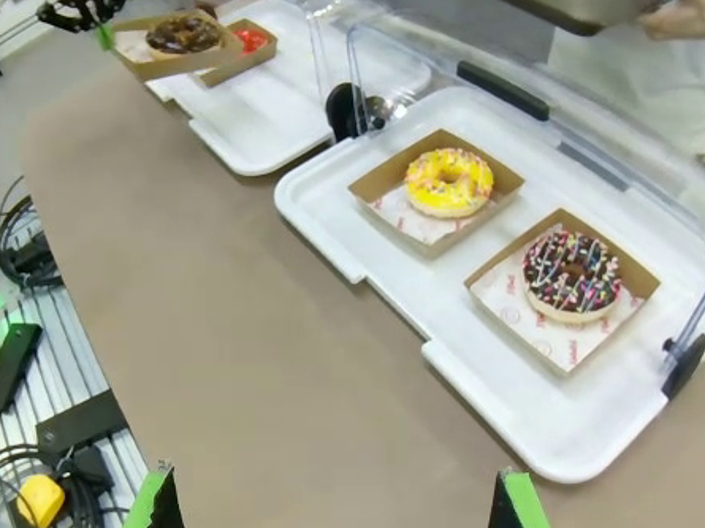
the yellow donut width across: 91 millimeters
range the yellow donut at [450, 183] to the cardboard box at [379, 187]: 80 millimeters
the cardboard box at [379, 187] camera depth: 620 millimeters
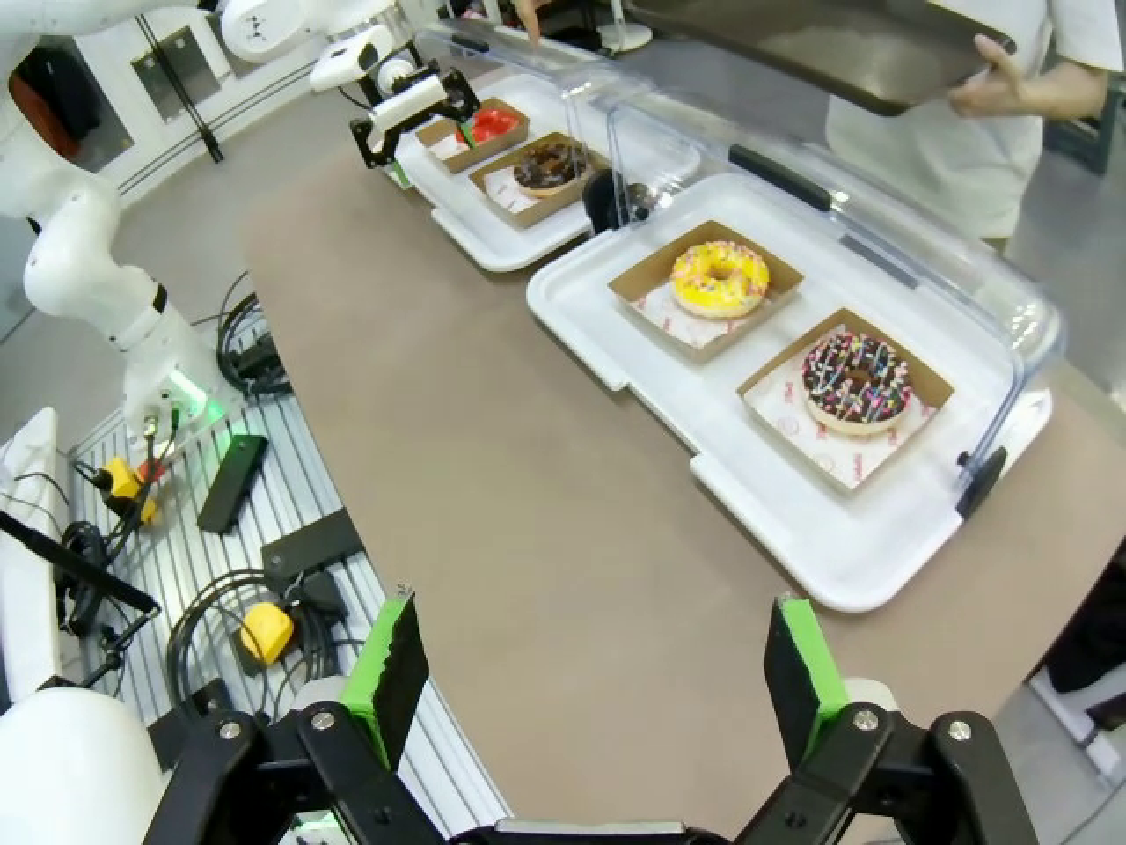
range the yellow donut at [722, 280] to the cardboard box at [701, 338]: 62 millimeters
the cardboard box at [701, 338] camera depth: 575 millimeters
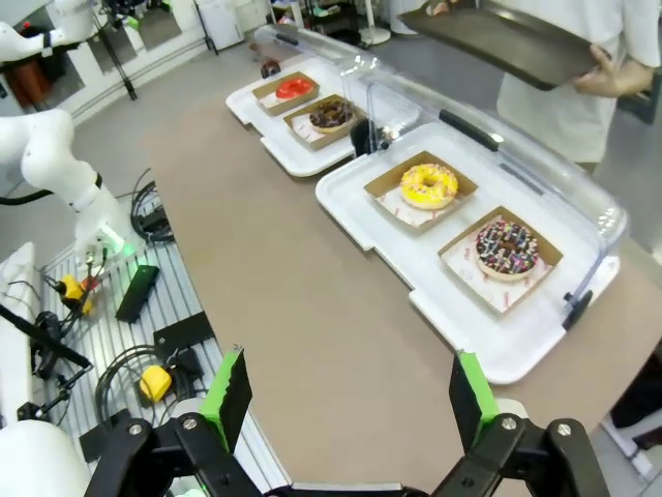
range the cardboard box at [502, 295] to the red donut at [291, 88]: 693 millimeters
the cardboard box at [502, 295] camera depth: 480 millimeters
